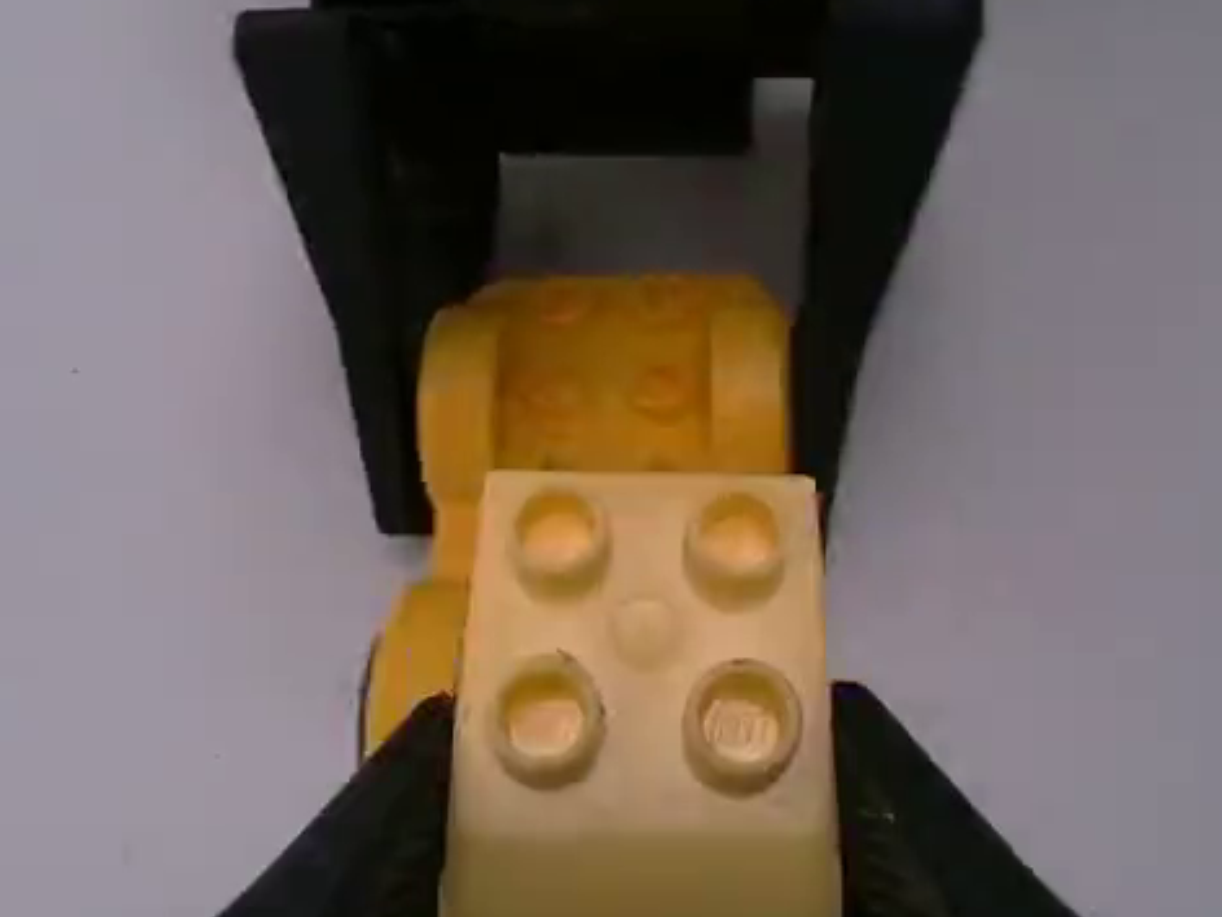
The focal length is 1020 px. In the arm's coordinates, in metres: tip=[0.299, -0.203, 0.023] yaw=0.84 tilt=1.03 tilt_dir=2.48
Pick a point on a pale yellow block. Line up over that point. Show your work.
Pale yellow block: at (643, 863)
Spot straight below the gripper: (646, 744)
Error right in the picture ≈ 0.001 m
Error up in the picture ≈ -0.011 m
Picture right, in the arm's axes = (cos(yaw), sin(yaw)) = (cos(0.84), sin(0.84)) = (0.667, 0.745)
Picture up, in the arm's axes = (-sin(yaw), cos(yaw)) = (-0.745, 0.667)
Move = error right × picture right + error up × picture up = 0.001 × (0.667, 0.745) + (-0.011) × (-0.745, 0.667) = (0.009, -0.007) m
Goal = tip + move = (0.299, -0.203) + (0.009, -0.007) = (0.308, -0.210) m
Length of the move = √(0.009² + (-0.007)²) = 0.011 m
Lined up to begin with (within 0.02 m)? 0.011 < 0.02, so yes
